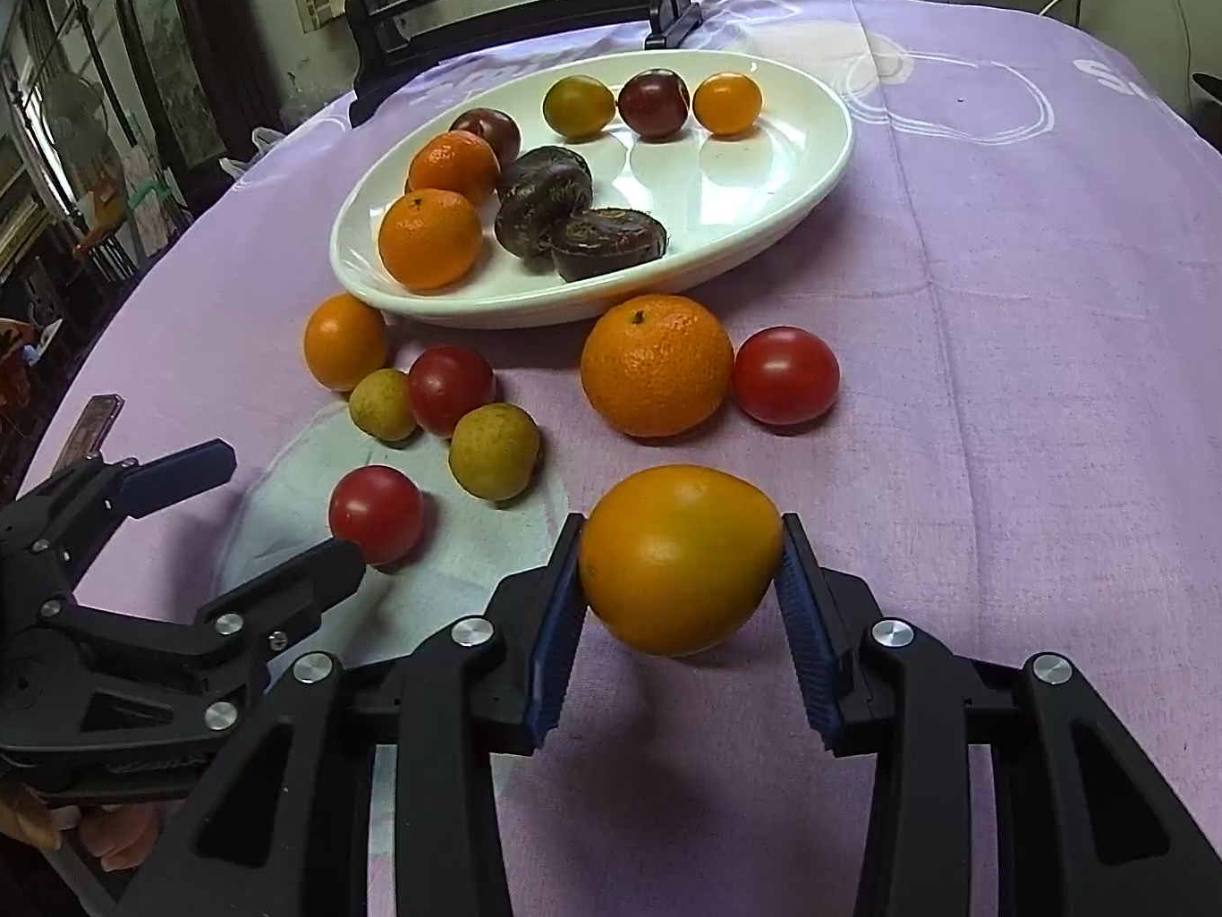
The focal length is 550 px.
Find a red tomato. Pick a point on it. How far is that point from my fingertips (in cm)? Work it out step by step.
Where the fingertips would meet: pixel (689, 541), depth ≈ 12.9 cm
Red tomato: pixel (783, 375), depth ≈ 14.8 cm
Ahead = object depth - fingertip depth = 14.8 - 12.9 = 1.9 cm
Right of the fingertips ≈ 2.6 cm
Down from the fingertips ≈ -4.0 cm
Distance = sqrt(ahead^2 + right^2 + down^2) = sqrt(1.9^2 + 2.6^2 + (-4.0)^2) = 5.1 cm
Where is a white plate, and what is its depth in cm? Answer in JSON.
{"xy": [724, 198], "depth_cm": 23.3}
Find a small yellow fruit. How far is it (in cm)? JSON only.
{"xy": [380, 411], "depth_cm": 16.6}
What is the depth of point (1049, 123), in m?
0.253
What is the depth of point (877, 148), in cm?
25.2
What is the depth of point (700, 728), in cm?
11.0
